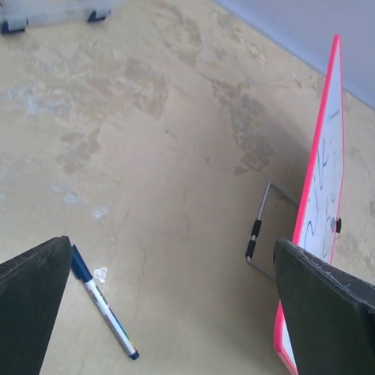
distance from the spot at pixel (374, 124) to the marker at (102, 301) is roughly 82 cm
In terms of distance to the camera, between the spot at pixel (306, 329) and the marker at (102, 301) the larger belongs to the marker at (102, 301).
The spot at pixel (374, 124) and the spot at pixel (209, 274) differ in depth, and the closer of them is the spot at pixel (209, 274).
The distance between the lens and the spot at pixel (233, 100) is 59 cm.
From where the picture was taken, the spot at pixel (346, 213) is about 69 cm away.
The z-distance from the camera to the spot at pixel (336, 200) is 57 cm.
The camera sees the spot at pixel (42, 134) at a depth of 38 cm.
